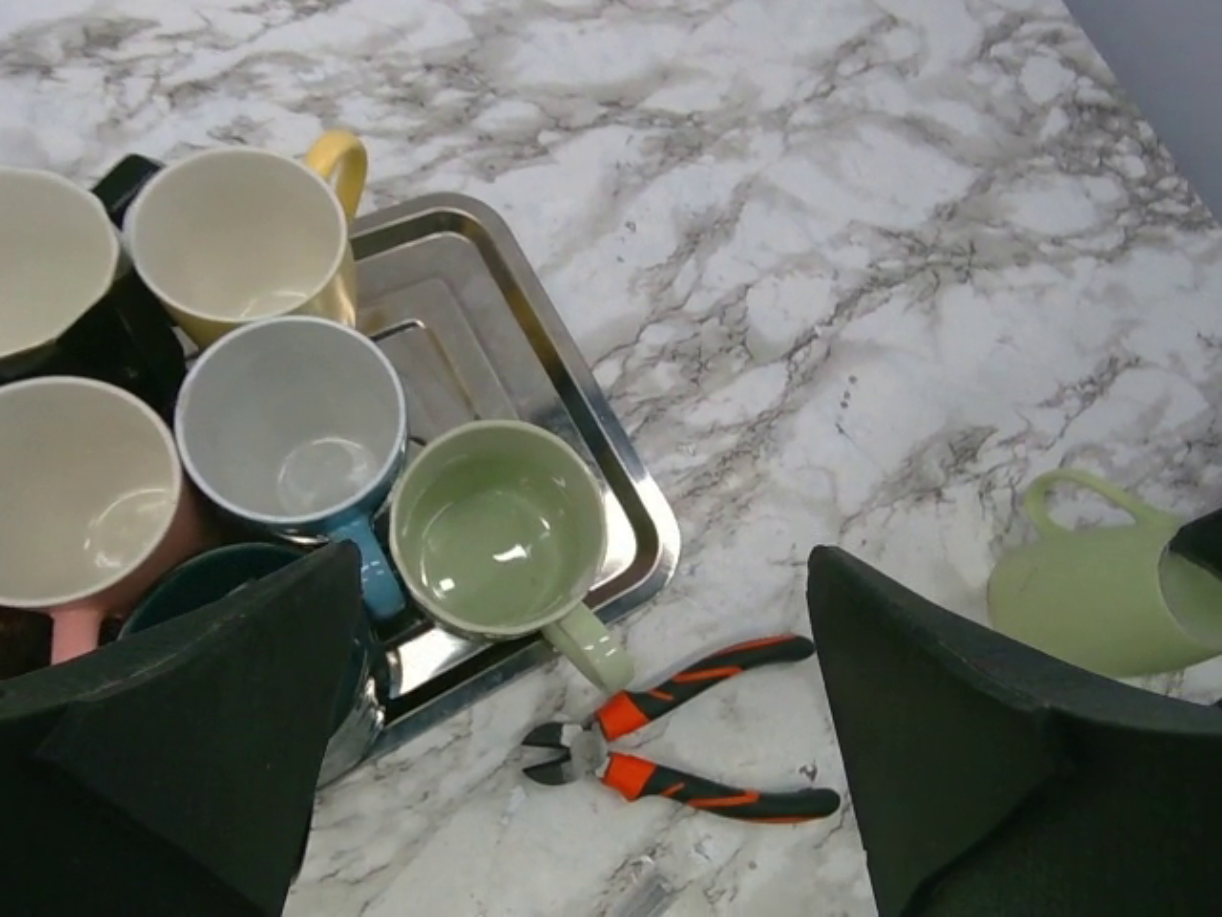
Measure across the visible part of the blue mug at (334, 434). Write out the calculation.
Real span ≈ 7.7 cm
Edge pixels: (267, 529), (387, 361)
Span in pixels = √((387 − 267)² + (529 − 361)²) = 206 px
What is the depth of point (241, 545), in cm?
28.0
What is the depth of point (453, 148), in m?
0.45
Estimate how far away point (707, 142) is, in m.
0.49
